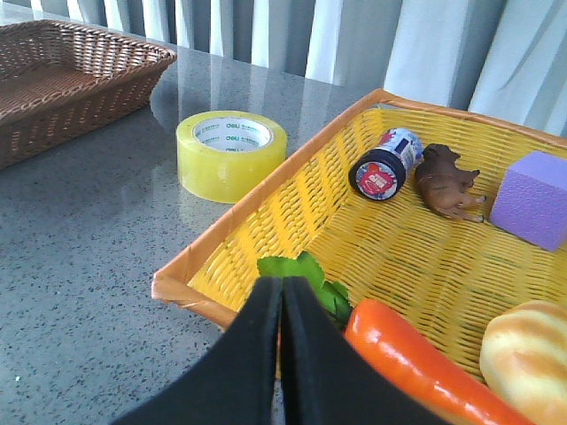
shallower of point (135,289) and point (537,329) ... point (537,329)
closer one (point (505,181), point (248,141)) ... point (505,181)
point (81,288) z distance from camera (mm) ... 314
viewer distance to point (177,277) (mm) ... 229
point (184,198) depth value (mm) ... 417
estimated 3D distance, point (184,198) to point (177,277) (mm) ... 196
